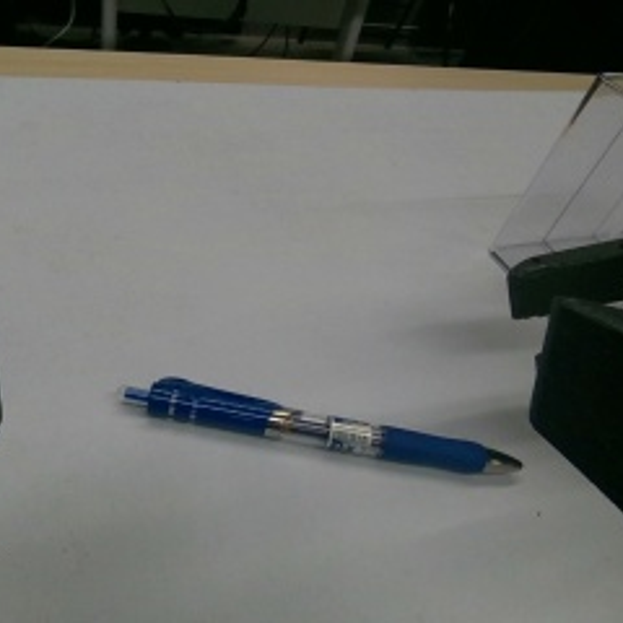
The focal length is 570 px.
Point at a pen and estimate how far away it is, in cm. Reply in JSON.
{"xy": [177, 398], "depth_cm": 20.8}
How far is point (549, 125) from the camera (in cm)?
46.2
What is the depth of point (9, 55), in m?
0.434
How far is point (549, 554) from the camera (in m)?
0.196
